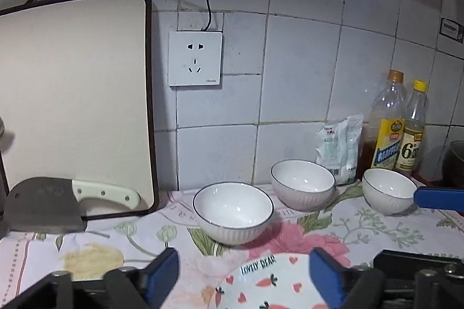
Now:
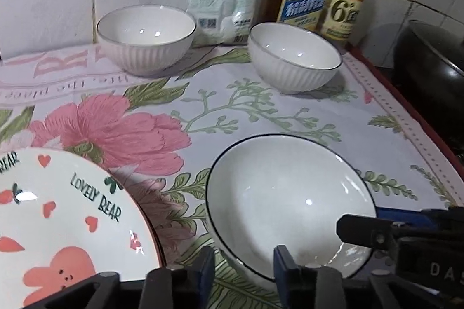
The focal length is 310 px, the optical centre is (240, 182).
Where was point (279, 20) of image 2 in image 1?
[373, 164]
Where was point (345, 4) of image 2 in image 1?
[410, 145]
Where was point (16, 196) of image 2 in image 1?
[273, 281]
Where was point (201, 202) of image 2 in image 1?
hidden
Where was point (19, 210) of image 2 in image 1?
[277, 289]
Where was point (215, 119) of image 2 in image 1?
[356, 235]
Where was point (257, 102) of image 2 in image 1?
[374, 223]
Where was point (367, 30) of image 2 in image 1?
[422, 156]
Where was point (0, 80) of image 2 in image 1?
[192, 207]
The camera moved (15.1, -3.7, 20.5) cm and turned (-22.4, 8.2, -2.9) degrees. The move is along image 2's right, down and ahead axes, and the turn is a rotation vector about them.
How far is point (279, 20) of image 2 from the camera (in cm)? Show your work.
Match in image 1: (373, 164)
Lens distortion: too large to triangulate
Depth by eye ≈ 40.0 cm
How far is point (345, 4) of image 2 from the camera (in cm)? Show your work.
Match in image 1: (410, 145)
Lens distortion: too large to triangulate
Depth by eye ≈ 40.4 cm
